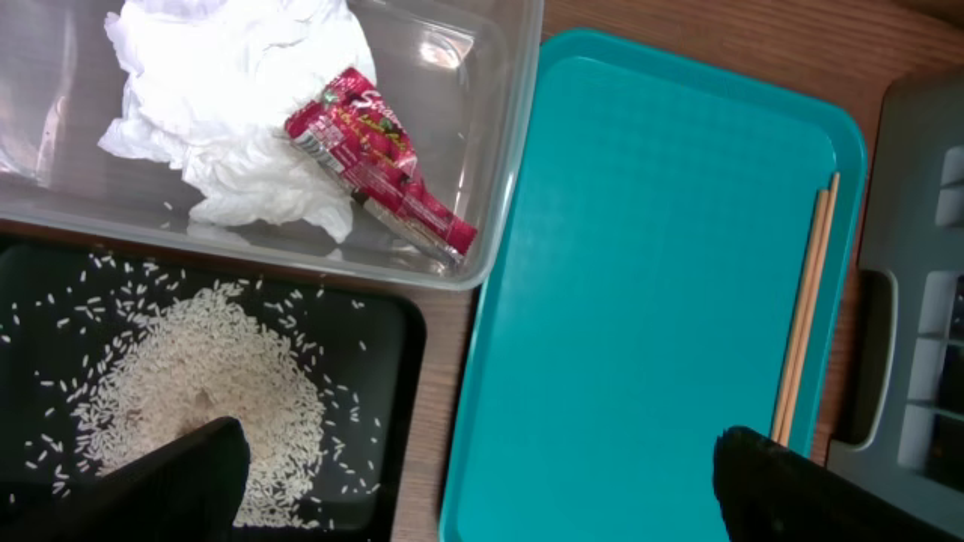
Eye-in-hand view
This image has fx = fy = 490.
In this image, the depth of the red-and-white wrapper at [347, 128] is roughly 0.293 meters.
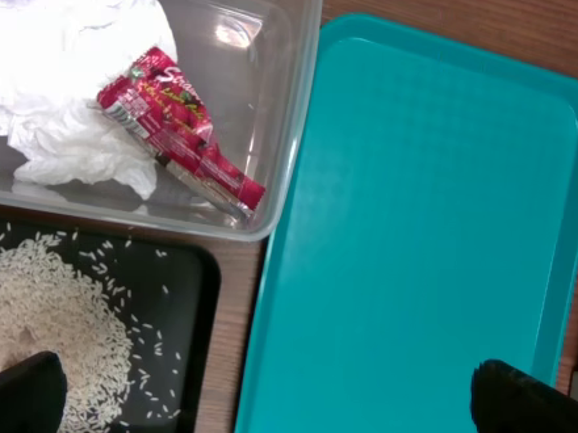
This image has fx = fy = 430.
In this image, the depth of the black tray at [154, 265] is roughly 0.337 meters.
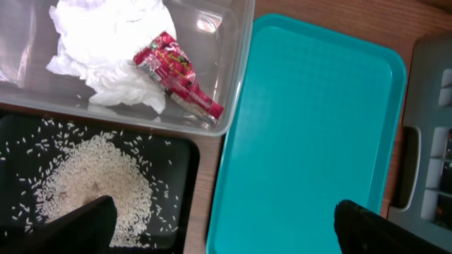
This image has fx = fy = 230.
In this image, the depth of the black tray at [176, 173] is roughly 0.343 meters.
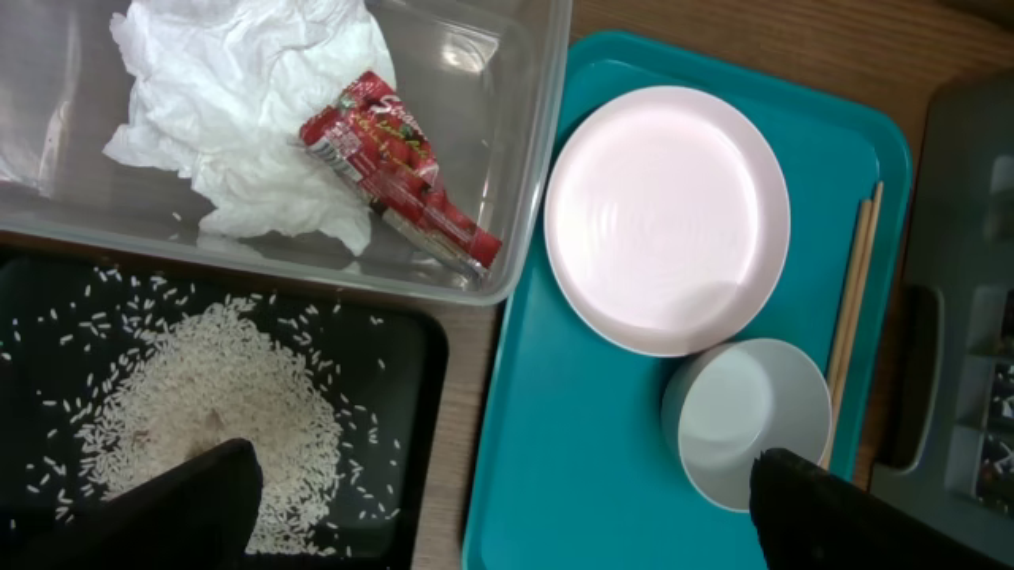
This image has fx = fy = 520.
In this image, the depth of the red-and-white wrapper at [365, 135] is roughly 0.293 meters.
